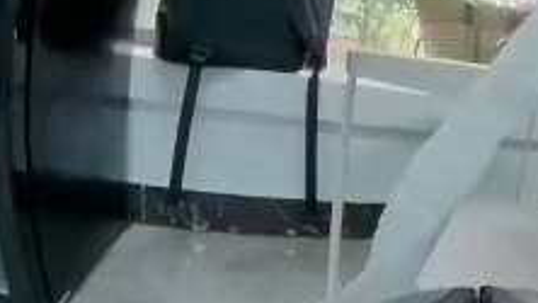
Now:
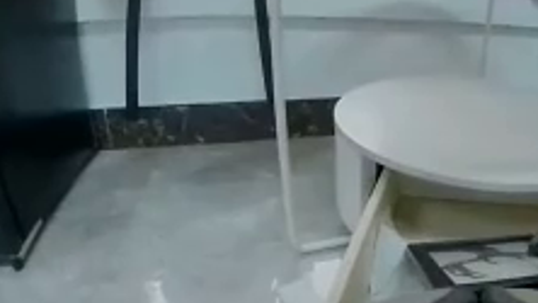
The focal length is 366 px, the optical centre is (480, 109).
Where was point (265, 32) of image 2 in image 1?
[312, 134]
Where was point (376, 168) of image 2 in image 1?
hidden
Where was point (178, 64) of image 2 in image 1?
[222, 153]
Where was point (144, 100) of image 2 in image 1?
[186, 184]
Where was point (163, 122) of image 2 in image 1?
[199, 206]
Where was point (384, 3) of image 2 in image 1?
[428, 118]
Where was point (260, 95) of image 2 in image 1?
[299, 194]
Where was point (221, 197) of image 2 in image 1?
[254, 297]
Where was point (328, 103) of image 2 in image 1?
[371, 208]
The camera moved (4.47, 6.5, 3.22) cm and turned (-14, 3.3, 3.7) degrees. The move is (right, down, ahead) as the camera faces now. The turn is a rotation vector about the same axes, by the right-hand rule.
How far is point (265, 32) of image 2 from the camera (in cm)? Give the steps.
In image 1: (312, 134)
Lens distortion: too large to triangulate
Depth by eye ≈ 72.3 cm
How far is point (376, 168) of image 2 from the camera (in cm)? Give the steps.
In image 1: hidden, so can't triangulate
Depth by eye ≈ 44.4 cm
